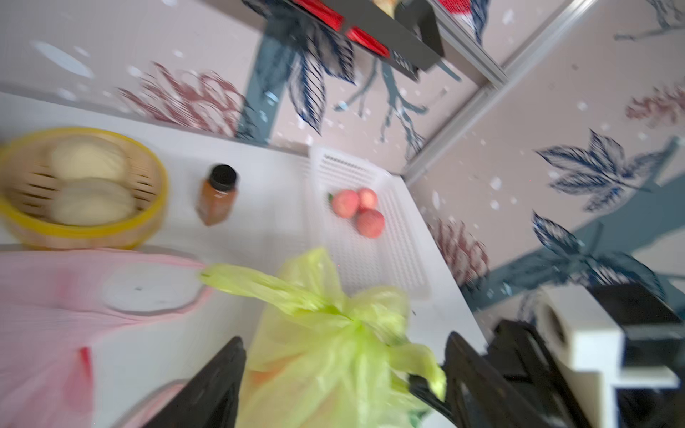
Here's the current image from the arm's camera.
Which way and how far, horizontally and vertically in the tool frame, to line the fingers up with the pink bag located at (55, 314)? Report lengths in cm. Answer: left 31.9 and down 13.1
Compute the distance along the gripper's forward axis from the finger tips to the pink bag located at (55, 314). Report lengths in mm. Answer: 127
